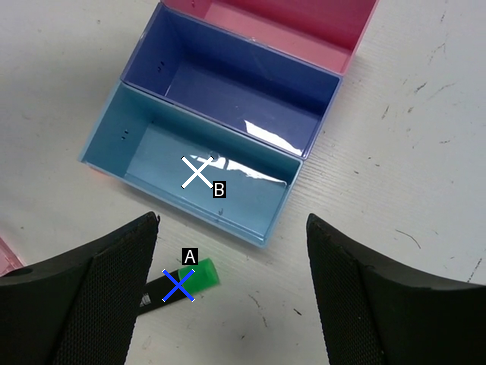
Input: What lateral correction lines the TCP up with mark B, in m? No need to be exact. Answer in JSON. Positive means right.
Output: {"right_m": -0.04}
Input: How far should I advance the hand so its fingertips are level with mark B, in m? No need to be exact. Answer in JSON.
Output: {"result_m": 0.12}
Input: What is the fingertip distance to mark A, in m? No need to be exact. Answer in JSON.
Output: {"result_m": 0.16}
